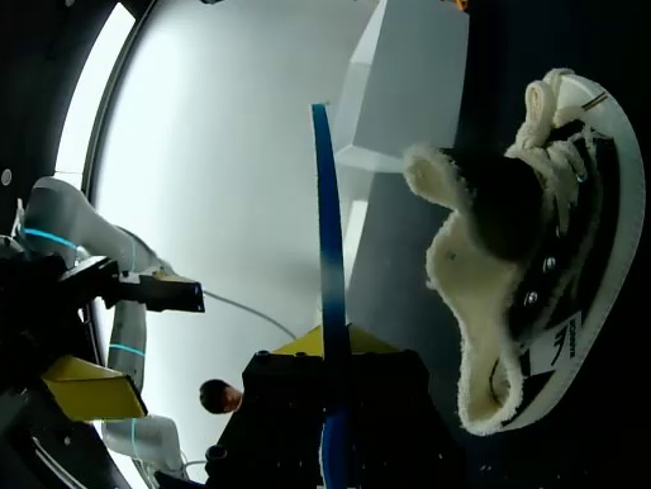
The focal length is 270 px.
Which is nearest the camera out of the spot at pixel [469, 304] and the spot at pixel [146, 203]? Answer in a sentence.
Of the two, the spot at pixel [469, 304] and the spot at pixel [146, 203], the one nearest the camera is the spot at pixel [469, 304].

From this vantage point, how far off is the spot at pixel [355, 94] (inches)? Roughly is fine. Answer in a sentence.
Seen from the camera, the spot at pixel [355, 94] lies at a depth of 24 inches.

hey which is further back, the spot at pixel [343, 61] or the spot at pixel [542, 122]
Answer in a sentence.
Of the spot at pixel [343, 61] and the spot at pixel [542, 122], the more distant from the viewpoint is the spot at pixel [343, 61].

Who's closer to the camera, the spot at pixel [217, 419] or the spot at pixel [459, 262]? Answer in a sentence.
From the camera's viewpoint, the closer of the spot at pixel [217, 419] and the spot at pixel [459, 262] is the spot at pixel [459, 262].

